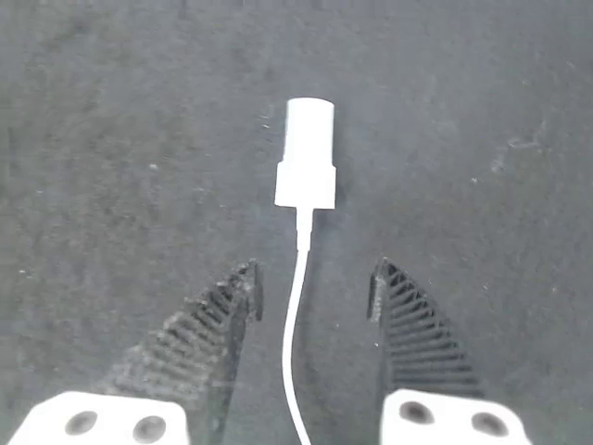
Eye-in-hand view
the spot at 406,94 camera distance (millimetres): 179
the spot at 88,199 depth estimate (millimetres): 173
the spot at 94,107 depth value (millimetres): 169
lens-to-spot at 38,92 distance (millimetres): 166
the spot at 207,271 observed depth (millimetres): 181
